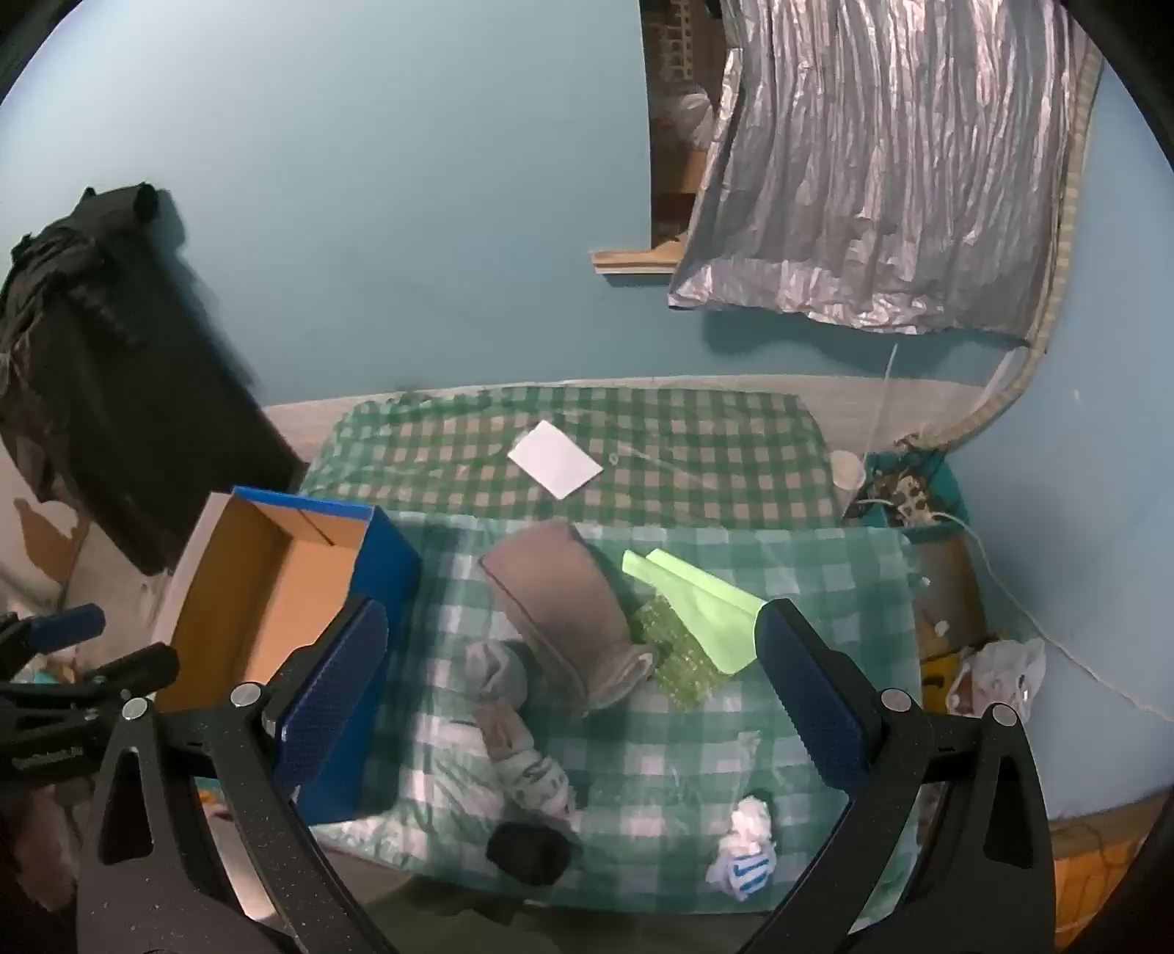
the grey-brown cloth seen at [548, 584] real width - 9.0 cm
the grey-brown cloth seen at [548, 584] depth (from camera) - 39.9 cm
